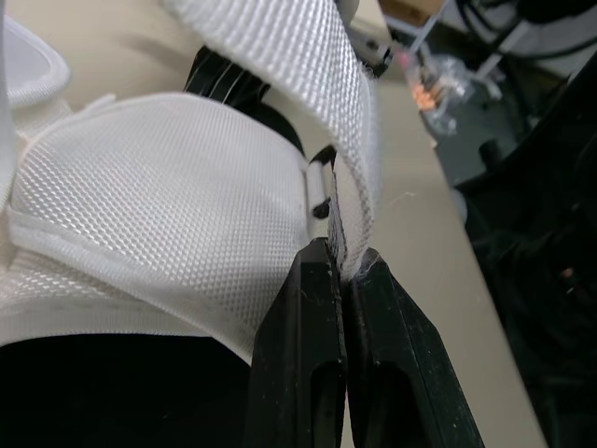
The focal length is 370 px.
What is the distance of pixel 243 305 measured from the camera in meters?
0.083

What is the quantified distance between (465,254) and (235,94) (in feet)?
0.506

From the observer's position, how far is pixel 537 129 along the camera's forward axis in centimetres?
51.9

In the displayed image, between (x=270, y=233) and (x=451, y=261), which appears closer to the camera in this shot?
(x=270, y=233)

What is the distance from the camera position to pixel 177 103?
5.19 inches

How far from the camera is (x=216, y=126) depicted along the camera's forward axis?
0.426 ft

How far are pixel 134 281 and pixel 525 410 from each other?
0.185 metres

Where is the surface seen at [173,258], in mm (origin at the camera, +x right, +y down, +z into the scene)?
(-29, 8, 84)

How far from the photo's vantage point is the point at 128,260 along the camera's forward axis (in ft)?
0.264

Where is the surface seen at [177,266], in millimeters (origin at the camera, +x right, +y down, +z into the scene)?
(-28, 10, 83)

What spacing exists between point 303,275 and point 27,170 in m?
0.074

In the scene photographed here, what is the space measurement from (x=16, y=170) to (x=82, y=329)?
44mm

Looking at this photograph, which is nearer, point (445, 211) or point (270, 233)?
point (270, 233)

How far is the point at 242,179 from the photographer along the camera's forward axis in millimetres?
116

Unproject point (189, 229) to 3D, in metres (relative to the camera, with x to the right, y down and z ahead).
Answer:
(-0.028, 0.001, 0.091)

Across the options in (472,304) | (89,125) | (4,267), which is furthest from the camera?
(472,304)

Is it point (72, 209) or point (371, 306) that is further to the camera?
point (72, 209)

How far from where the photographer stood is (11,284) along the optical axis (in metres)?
0.081

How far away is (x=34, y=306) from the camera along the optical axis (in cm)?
8.0

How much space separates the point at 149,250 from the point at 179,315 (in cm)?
1.7

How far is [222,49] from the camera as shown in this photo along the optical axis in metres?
0.062

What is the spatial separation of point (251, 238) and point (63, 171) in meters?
0.051

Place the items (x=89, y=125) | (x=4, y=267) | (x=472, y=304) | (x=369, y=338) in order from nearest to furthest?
(x=369, y=338) < (x=4, y=267) < (x=89, y=125) < (x=472, y=304)
